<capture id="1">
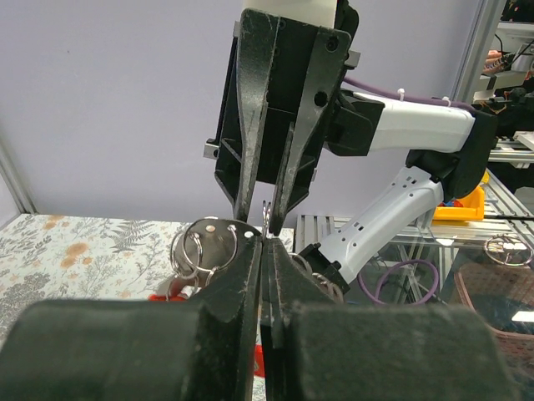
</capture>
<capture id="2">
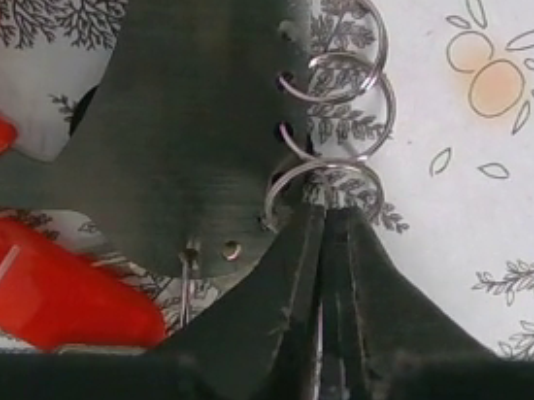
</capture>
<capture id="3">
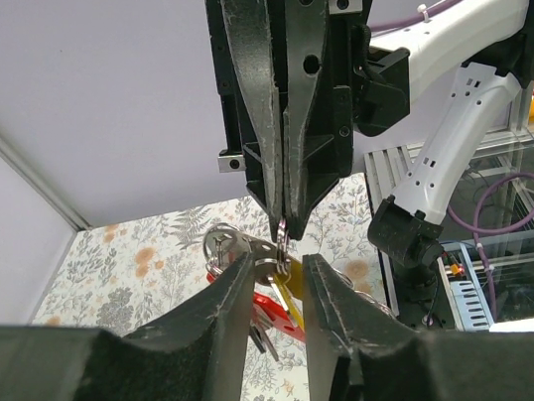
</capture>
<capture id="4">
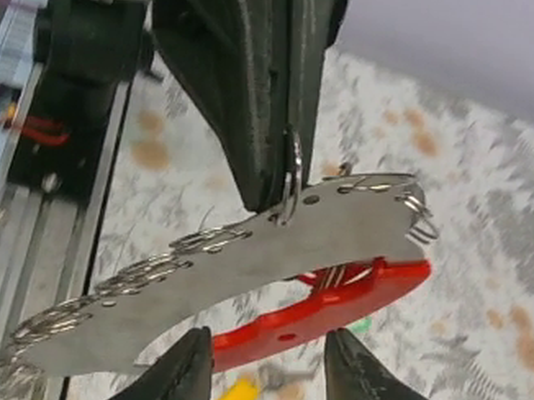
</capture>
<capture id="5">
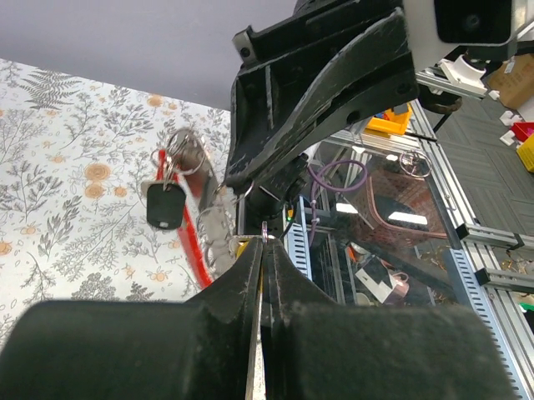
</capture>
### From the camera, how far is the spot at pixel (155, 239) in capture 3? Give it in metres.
0.857m

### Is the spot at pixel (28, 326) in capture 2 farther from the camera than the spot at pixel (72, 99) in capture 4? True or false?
False

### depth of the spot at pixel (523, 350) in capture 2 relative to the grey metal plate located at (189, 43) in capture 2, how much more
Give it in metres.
0.024m

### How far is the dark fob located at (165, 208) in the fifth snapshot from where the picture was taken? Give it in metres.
0.176m

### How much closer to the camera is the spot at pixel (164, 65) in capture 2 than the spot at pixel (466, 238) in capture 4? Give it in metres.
0.587m

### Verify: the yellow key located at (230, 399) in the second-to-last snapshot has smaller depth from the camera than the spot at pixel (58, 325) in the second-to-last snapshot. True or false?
False

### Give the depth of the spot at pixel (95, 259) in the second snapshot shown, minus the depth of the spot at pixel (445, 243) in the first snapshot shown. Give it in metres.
-0.566m

